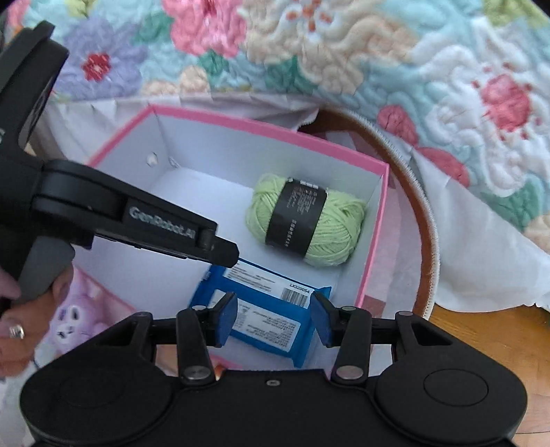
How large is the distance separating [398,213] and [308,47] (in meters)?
0.188

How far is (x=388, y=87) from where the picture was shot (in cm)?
17.1

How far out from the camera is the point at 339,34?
0.505 ft

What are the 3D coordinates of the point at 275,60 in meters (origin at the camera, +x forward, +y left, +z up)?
(0.214, -0.001, 0.157)

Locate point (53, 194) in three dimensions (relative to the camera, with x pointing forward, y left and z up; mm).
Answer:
(61, 72, 11)

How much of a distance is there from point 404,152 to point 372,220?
7.4cm

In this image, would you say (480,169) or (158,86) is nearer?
(480,169)

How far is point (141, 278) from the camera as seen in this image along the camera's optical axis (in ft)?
0.862

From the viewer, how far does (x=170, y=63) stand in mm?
270

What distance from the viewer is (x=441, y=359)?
0.053 m

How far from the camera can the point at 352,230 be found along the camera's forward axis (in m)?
0.239

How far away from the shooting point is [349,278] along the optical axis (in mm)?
218

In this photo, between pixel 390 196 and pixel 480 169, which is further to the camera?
pixel 390 196

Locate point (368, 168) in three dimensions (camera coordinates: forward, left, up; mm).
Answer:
(229, -87, 52)

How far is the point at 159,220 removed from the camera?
0.091m

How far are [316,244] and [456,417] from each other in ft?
0.672

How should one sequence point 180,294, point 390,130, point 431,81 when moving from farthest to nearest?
point 180,294 > point 390,130 > point 431,81

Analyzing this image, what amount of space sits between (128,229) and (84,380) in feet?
0.176

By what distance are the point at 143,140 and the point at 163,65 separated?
0.107 meters

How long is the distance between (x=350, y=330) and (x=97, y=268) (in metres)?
0.311

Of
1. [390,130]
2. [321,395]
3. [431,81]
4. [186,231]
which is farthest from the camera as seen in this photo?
[390,130]

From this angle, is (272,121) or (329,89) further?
(272,121)

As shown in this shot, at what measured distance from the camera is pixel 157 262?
0.273 meters
